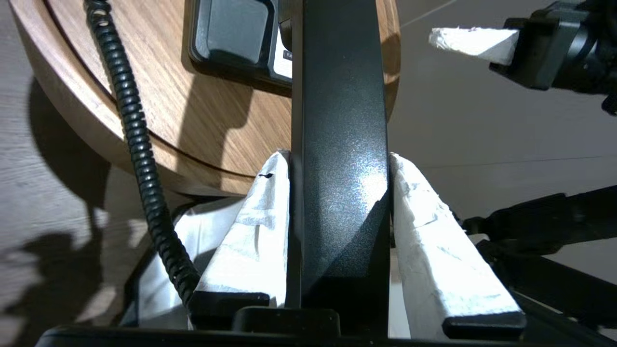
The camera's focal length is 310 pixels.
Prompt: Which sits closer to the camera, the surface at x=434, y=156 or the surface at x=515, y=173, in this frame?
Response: The surface at x=515, y=173 is closest.

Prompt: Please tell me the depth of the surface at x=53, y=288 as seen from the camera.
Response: The camera is 69.0 centimetres from the surface at x=53, y=288.

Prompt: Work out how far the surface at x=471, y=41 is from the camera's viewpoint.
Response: 25.0 centimetres, roughly.

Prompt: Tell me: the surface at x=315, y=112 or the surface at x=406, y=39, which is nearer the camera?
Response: The surface at x=315, y=112 is closer.

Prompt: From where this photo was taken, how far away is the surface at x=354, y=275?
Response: Looks like 8.9 centimetres.

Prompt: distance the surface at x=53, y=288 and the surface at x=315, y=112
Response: Around 86.5 centimetres.

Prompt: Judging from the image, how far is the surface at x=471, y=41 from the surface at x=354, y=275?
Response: They're about 24.2 centimetres apart.

